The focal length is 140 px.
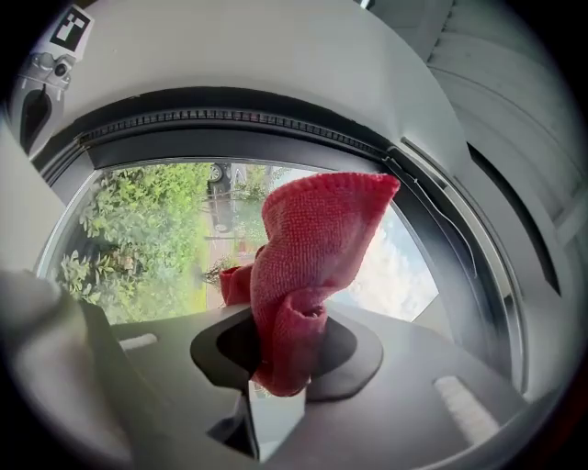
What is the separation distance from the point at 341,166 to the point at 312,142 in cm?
10.2

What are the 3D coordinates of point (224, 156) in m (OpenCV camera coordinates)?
(-0.133, -0.148, 0.234)

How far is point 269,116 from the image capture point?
0.20 meters

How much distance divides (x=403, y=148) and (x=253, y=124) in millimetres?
427

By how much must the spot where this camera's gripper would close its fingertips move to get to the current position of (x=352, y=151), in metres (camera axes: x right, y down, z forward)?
(0.144, -0.243, 0.175)

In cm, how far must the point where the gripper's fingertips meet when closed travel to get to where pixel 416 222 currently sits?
36.1

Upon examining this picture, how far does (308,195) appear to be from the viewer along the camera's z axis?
0.06 meters

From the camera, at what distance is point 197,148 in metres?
0.20

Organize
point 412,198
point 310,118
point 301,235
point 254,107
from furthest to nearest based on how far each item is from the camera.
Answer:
1. point 412,198
2. point 310,118
3. point 254,107
4. point 301,235

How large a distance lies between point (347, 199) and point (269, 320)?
0.249 feet

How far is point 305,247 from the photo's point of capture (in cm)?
6.4

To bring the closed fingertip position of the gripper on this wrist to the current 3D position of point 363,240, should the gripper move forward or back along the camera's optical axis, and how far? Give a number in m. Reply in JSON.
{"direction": "back", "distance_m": 0.039}

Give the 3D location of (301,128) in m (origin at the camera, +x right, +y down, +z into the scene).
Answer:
(0.016, -0.194, 0.224)

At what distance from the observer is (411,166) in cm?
26.9

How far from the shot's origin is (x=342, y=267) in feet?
0.22

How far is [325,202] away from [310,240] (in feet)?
0.06

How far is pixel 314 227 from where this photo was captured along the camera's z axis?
0.06 metres

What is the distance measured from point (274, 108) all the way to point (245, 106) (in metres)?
0.05

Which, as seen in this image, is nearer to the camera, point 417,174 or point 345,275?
point 345,275

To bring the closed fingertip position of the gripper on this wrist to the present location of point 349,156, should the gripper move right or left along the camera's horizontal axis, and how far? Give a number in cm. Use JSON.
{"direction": "right", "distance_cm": 14.0}

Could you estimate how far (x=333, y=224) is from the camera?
0.213 feet

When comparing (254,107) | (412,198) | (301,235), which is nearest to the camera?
(301,235)

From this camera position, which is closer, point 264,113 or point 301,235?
point 301,235

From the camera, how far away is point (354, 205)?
0.06 metres

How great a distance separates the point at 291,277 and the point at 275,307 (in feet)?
0.07

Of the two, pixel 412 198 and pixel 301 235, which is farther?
pixel 412 198

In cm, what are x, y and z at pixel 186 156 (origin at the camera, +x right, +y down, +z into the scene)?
(-20.5, -14.5, 20.6)
